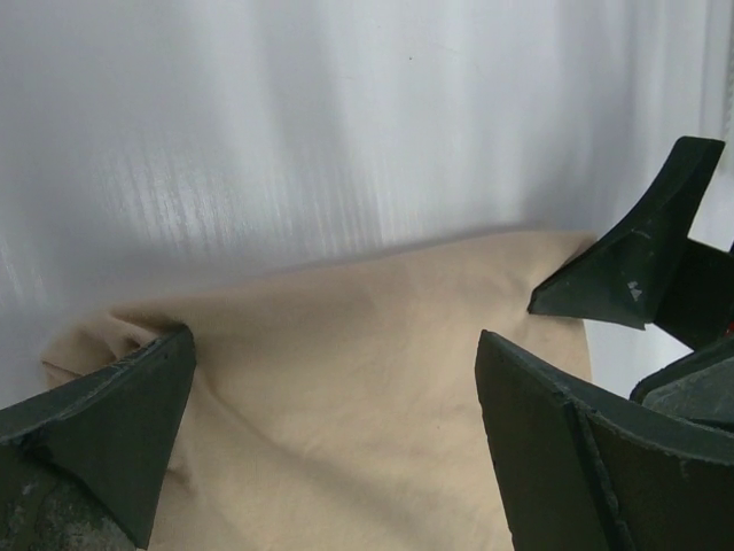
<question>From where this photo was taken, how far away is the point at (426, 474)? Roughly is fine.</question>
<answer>Around 0.22 metres.</answer>
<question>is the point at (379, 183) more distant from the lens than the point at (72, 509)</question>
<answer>Yes.</answer>
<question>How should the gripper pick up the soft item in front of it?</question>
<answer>Pinch a fold and lift gently.</answer>
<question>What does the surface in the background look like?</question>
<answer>It is a pale, whitish, slightly shiny surface.</answer>
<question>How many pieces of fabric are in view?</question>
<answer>There is one piece of fabric.</answer>
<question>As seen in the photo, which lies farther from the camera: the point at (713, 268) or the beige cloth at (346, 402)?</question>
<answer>The point at (713, 268).</answer>
